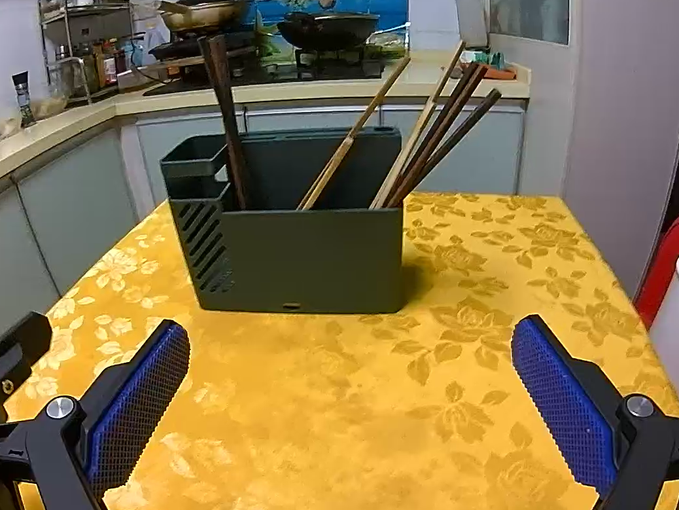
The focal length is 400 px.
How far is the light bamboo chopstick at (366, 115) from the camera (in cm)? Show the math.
Actual size ≈ 15.5 cm
Opposite edges: (302, 209), (408, 56)
Apparent size = √((408 − 302)² + (209 − 56)²) = 186 px
Depth = focal length × actual size ÷ apparent size = 400 × 15.5 ÷ 186 = 33.3 cm
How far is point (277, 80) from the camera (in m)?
1.087
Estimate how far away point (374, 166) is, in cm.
35.9
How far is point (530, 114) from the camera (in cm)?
94.2
